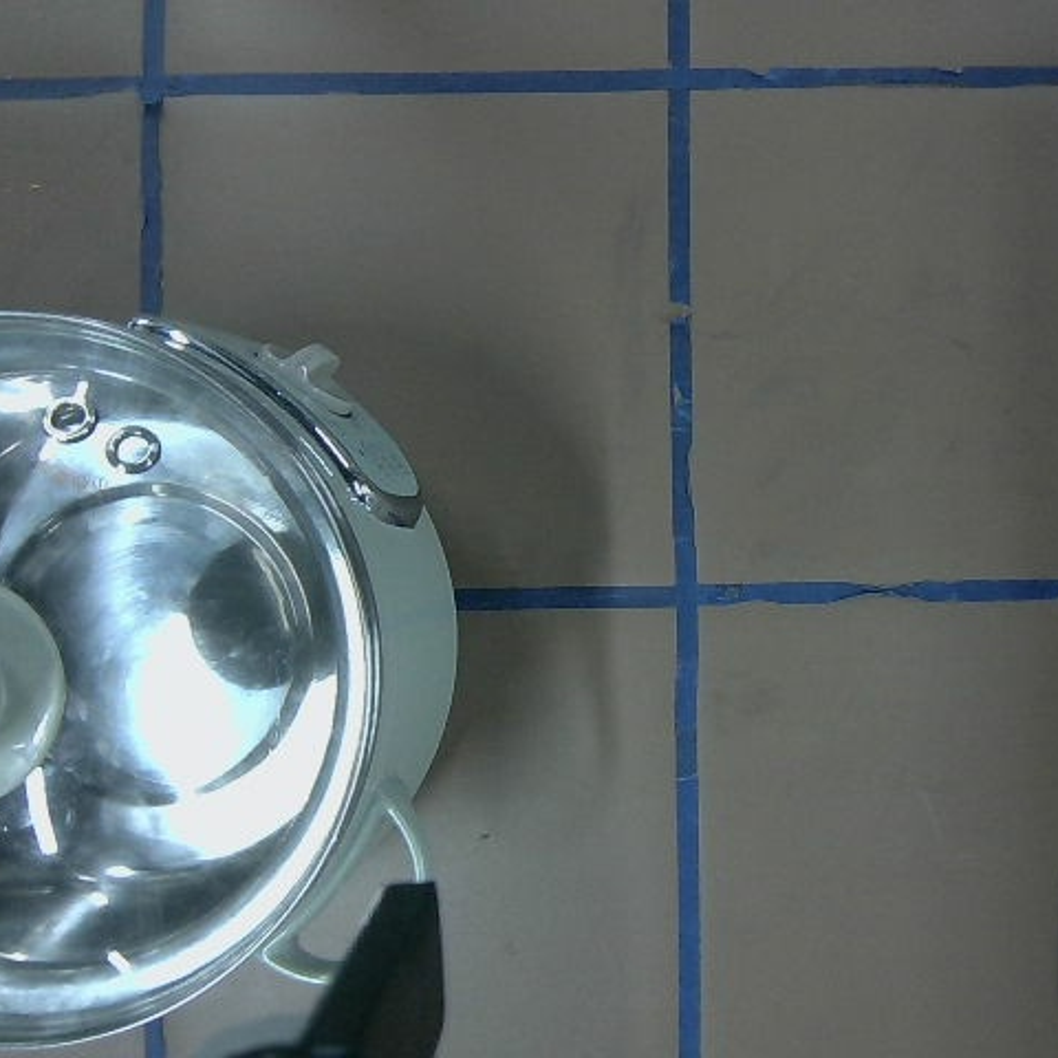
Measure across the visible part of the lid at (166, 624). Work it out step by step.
Actual size ~ 21.6 cm
Opposite edges: (166, 347), (166, 1006)
Size in the image = 1006 - 347 = 659 px
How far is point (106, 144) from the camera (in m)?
0.47
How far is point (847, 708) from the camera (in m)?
0.47
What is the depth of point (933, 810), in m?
0.47
